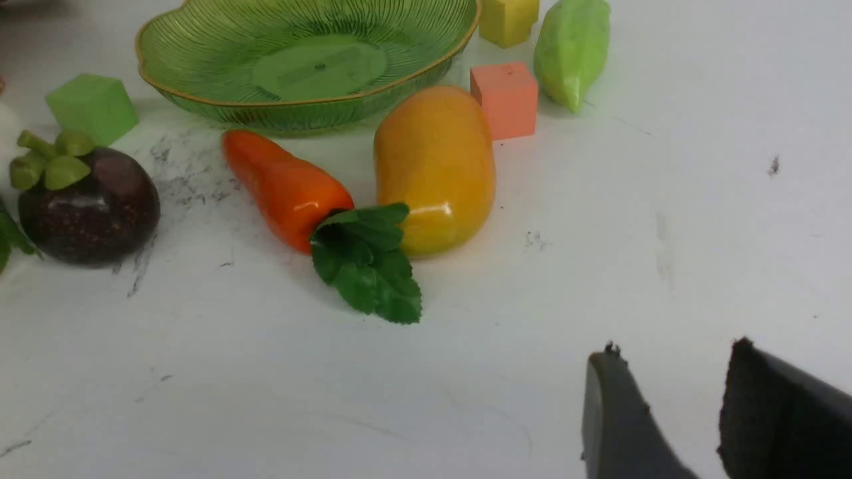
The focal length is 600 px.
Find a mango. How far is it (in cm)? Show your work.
Position in the image: (435, 165)
Edge pixels: (376, 179), (495, 164)
Apparent size = √((495 − 376)² + (179 − 164)²) = 120 px
True size ≈ 6.2 cm
Depth = focal length × true size / apparent size = 600 × 6.2 / 120 = 31.0 cm
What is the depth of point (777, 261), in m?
0.298
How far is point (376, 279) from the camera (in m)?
0.287
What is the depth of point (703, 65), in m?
0.443
